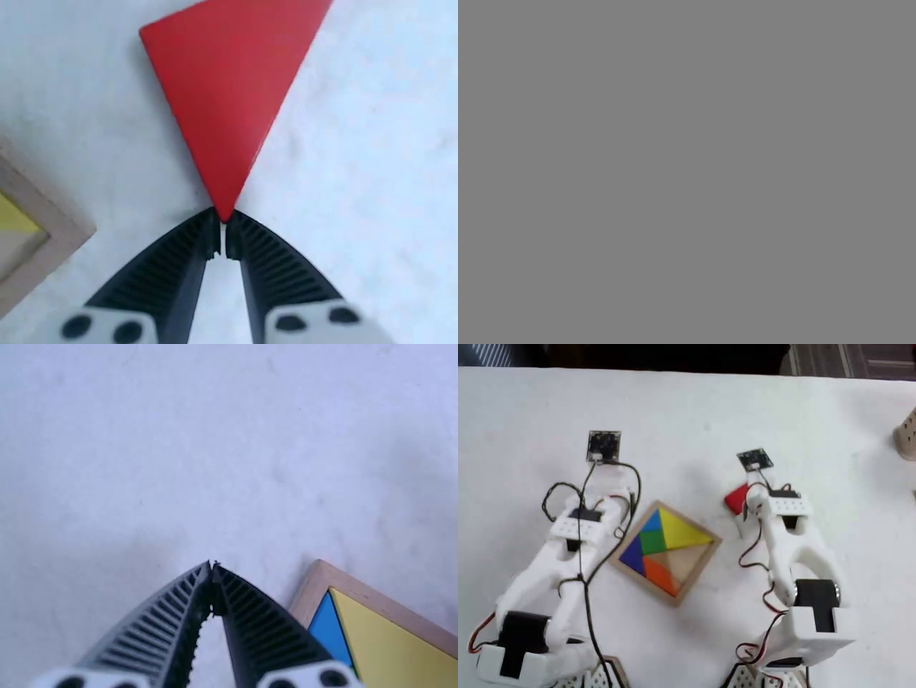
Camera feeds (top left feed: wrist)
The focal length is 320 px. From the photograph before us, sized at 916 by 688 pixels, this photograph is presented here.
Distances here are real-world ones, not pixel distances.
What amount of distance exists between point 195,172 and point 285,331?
6.4 cm

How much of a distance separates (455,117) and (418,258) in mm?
56

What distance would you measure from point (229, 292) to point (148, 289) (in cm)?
5.3

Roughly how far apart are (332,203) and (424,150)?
37 mm

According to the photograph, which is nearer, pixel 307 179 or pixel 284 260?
pixel 284 260

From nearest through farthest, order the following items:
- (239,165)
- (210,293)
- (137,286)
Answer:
(137,286)
(239,165)
(210,293)

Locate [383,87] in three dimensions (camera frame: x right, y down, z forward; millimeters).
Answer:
(54, -27, 111)

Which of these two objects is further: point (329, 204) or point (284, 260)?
point (329, 204)

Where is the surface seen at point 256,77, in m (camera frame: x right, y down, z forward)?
(0.010, -0.028, 0.103)

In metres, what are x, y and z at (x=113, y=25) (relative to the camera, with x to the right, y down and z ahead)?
(-0.036, -0.046, 0.107)

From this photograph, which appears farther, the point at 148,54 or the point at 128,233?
the point at 128,233

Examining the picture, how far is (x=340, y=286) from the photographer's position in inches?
5.18

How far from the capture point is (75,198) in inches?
4.81

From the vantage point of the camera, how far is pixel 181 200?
12.2cm

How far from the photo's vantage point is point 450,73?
0.359 ft

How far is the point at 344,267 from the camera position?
0.129 m

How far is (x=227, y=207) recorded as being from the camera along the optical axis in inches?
4.57

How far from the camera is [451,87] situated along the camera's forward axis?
4.35 inches

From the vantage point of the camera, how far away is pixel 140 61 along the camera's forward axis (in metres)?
0.109

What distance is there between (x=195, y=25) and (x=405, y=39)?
68mm

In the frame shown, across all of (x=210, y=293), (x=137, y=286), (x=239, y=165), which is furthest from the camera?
(x=210, y=293)

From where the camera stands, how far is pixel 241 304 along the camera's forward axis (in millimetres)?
134

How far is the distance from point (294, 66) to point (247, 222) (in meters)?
0.055
